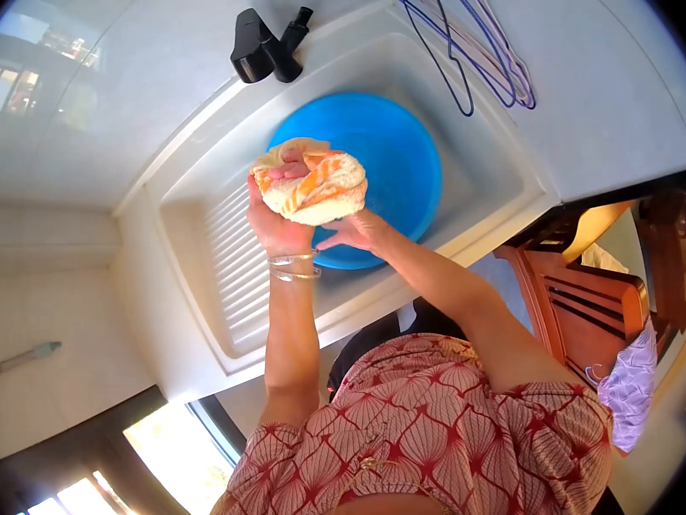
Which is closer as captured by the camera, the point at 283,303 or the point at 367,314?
the point at 283,303

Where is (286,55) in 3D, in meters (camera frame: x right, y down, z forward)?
(-0.100, -0.374, 0.377)

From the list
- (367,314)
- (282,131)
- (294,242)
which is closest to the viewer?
(294,242)

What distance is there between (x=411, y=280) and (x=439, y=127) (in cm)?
39.6

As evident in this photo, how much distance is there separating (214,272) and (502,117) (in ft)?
2.26

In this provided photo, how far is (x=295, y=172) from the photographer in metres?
0.26

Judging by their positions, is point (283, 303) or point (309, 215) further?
point (283, 303)

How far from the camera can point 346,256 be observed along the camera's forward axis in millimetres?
496

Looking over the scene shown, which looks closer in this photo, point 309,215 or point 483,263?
point 309,215

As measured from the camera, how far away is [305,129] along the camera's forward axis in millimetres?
555

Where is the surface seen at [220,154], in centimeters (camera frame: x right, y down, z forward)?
(-27.0, -22.9, 51.1)

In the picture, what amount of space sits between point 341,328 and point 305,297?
0.461 feet

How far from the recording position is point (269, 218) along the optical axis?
0.956 feet

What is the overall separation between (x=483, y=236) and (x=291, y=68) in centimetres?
46.7

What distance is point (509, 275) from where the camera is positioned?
3.351 feet

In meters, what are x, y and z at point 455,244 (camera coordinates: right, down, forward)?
(0.185, -0.021, 0.406)

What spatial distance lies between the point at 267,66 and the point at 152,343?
0.64 m

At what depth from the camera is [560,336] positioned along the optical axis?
703 millimetres

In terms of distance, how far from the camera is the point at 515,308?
1.08 meters

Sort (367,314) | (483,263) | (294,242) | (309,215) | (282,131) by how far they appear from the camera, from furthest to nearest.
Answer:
(483,263), (282,131), (367,314), (294,242), (309,215)

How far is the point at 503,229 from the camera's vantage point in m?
0.40

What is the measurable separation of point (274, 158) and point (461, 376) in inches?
12.09

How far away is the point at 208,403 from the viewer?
65.7 cm
